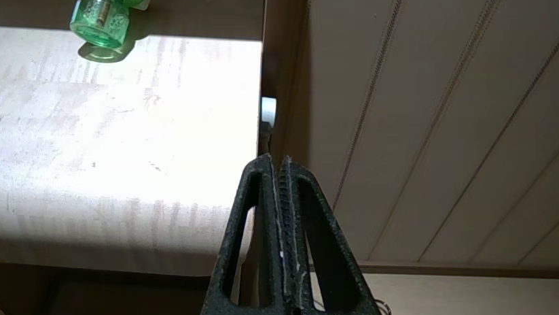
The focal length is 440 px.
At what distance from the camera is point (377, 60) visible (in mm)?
611

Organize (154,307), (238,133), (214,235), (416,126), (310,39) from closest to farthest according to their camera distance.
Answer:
(214,235), (238,133), (310,39), (416,126), (154,307)

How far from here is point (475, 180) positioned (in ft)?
2.611

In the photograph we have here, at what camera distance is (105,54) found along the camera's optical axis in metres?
0.390

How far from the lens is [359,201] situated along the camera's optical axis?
0.842 m

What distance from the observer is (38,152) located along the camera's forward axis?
0.303 metres

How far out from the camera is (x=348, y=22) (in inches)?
22.29

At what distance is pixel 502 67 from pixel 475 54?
0.047 m

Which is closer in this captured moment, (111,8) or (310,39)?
(111,8)

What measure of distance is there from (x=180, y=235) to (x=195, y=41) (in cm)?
21.1

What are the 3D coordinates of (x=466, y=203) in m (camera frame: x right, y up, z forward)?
(0.343, -0.087, 0.842)

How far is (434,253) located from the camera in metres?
0.973

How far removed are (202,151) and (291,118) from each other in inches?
15.01

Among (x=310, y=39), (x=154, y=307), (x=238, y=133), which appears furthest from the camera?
(x=154, y=307)

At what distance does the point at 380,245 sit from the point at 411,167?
25.3 centimetres

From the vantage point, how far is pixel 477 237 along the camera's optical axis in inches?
36.54

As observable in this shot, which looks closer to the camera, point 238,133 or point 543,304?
point 238,133

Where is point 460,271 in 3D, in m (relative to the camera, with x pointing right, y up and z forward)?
(0.413, -0.265, 1.037)

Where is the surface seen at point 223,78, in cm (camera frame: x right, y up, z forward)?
(-4.9, 6.6, 37.3)

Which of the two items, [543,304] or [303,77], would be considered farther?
[543,304]

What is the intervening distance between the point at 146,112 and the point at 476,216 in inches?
29.00

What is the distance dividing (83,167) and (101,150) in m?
0.020

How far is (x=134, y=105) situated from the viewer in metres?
0.345
